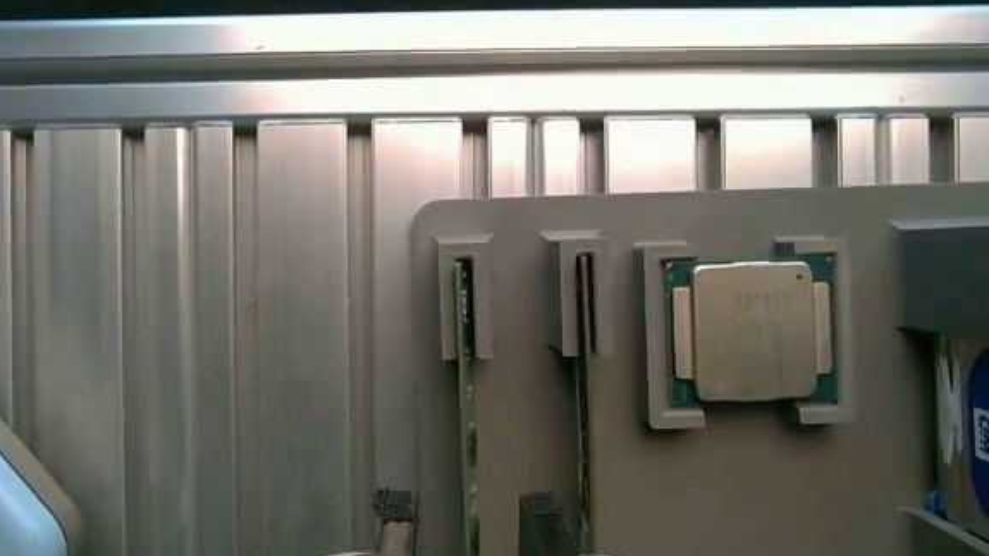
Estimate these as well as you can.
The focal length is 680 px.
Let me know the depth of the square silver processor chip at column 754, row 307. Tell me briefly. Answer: The depth of the square silver processor chip at column 754, row 307 is 20.9 centimetres.
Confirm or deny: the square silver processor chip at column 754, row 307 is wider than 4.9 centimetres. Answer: Nope.
